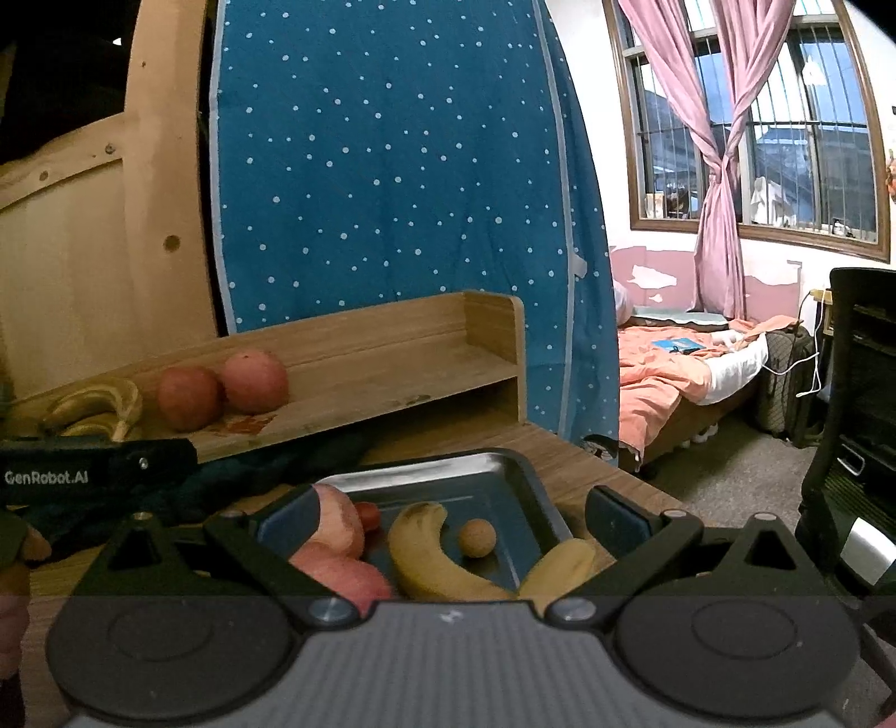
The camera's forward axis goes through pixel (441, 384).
<question>Can you work out the 3D position of the banana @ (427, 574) relative to the camera? Please use x right, y down, z forward and give the numbers in centimeters.</question>
<answer>[-1.4, 10.9, 22.5]</answer>
